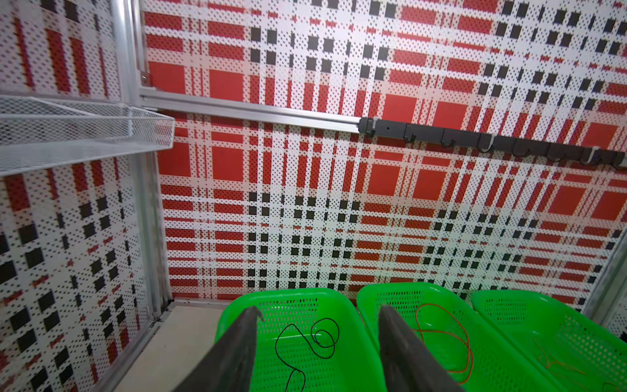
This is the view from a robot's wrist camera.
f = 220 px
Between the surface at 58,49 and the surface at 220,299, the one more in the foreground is the surface at 58,49.
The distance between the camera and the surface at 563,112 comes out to 49 centimetres.
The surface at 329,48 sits 44 centimetres from the camera.
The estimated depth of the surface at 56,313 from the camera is 34 centimetres.
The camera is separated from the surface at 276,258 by 58 centimetres.
